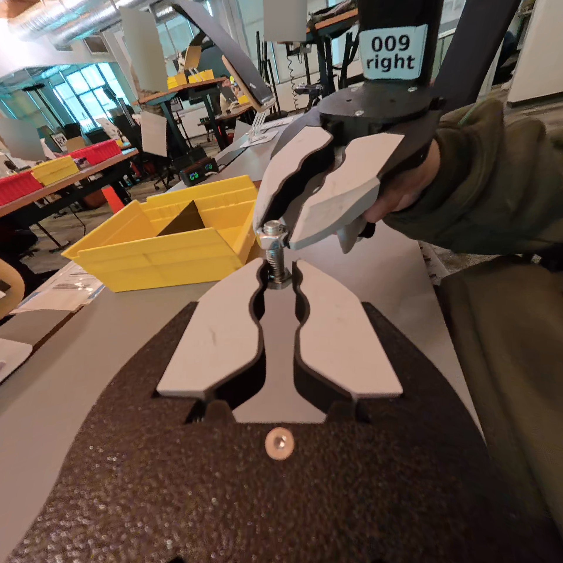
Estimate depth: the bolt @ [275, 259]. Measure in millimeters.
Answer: 131 millimeters
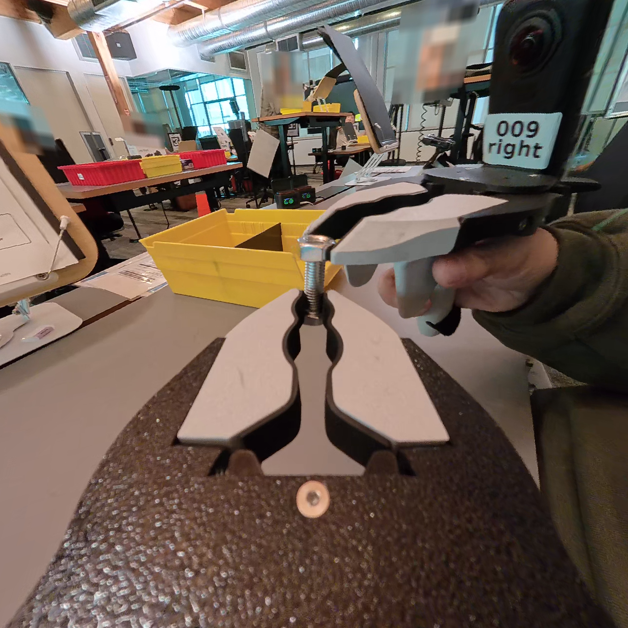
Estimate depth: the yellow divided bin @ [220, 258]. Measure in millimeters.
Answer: 385 millimeters
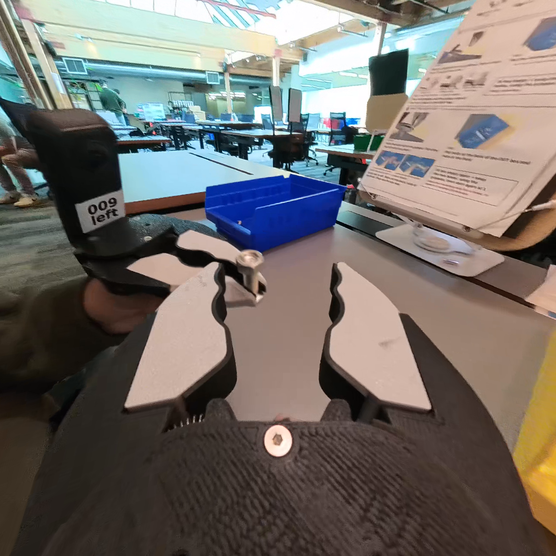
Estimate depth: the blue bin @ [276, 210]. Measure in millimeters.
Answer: 470 millimeters
